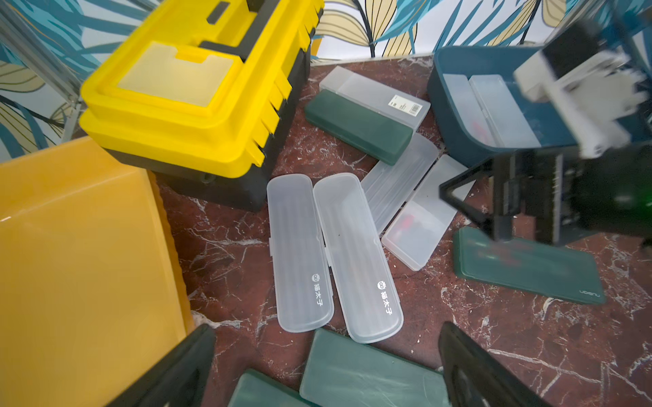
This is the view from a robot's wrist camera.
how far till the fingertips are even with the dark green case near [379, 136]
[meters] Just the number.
0.34
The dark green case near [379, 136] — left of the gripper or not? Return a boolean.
False
